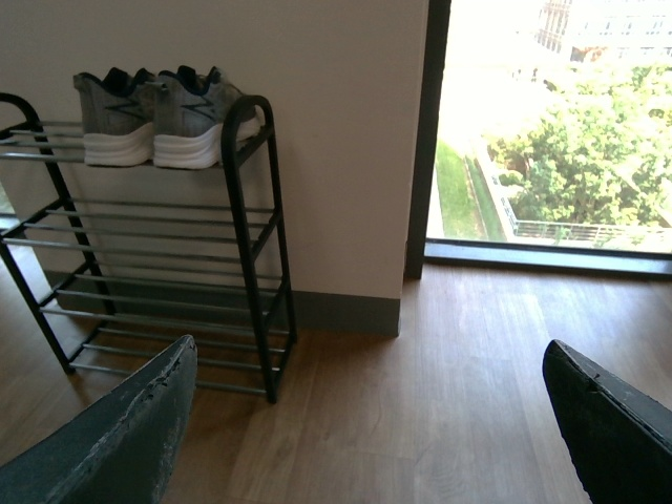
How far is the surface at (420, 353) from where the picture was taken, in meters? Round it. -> 0.92 m
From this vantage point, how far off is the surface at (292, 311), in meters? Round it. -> 0.89 m
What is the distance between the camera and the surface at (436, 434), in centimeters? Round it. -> 75 cm
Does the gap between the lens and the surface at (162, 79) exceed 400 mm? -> Yes
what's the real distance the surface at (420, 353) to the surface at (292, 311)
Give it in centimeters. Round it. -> 29 cm
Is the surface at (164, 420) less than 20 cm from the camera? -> Yes
